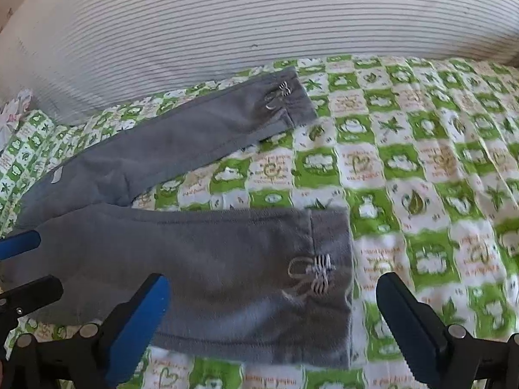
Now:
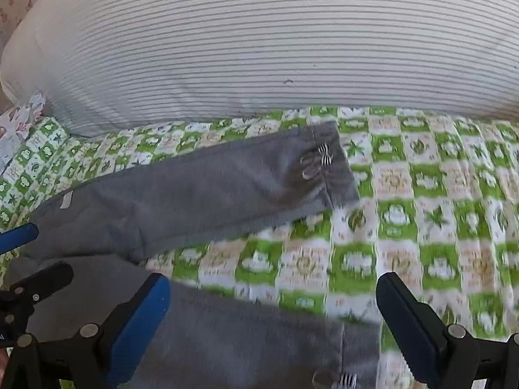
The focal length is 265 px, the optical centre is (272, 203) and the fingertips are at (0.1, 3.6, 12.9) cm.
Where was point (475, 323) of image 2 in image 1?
[445, 204]
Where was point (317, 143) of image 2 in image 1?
[278, 83]
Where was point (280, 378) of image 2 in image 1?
[255, 272]
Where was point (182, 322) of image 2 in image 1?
[162, 242]
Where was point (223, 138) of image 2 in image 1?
[198, 95]
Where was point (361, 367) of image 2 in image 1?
[333, 246]
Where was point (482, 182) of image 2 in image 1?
[434, 98]
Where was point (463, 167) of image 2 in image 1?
[414, 88]
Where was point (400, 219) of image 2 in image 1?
[357, 128]
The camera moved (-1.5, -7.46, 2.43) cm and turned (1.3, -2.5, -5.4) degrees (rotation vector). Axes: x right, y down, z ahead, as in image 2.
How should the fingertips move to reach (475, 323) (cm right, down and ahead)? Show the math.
Same point in image 1: (445, 204)
Lens distortion: too large to triangulate
Estimated depth ≈ 14.6 cm
Right of the camera ≈ 15.9 cm
Down from the camera ≈ 9.4 cm
From the fingertips = (right, down, depth) - fingertips = (15.9, 9.4, 14.6) - (0.1, 3.6, 12.9) = (15.8, 5.8, 1.7) cm
Between the fingers? no
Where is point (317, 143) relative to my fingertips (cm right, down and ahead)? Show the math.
Same point in image 1: (278, 83)
Lens distortion: too large to triangulate
Estimated depth ≈ 28.5 cm
Right of the camera ≈ 5.0 cm
Down from the camera ≈ -6.7 cm
From the fingertips = (right, down, depth) - fingertips = (5.0, -6.7, 28.5) - (0.1, 3.6, 12.9) = (4.9, -10.3, 15.6) cm
Between the fingers? no
